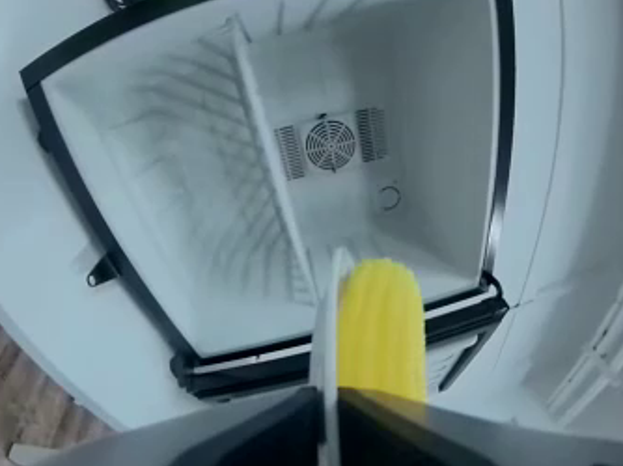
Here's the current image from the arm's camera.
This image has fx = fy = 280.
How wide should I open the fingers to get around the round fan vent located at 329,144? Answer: 8.0 centimeters, roughly.
